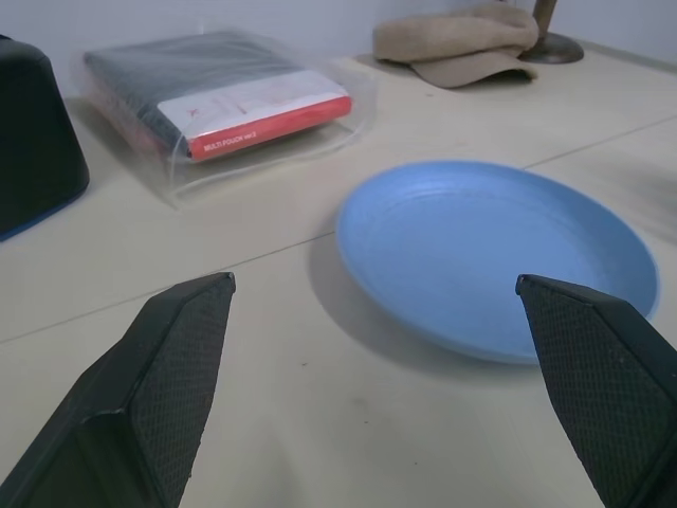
Find the depth of the spot at pixel column 302, row 245. [m] Just the number. 0.282
Nearer to camera: the spot at pixel column 591, row 192, or the spot at pixel column 171, row 296? spot at pixel column 171, row 296
When you look at this photo, can you tell me which of the two, the spot at pixel column 628, row 236 or the spot at pixel column 616, row 144, is positioned farther away from the camera that took it? spot at pixel column 616, row 144
How far do you reckon the spot at pixel column 591, row 192 is from the spot at pixel column 191, row 301? [m] Just the number. 0.355
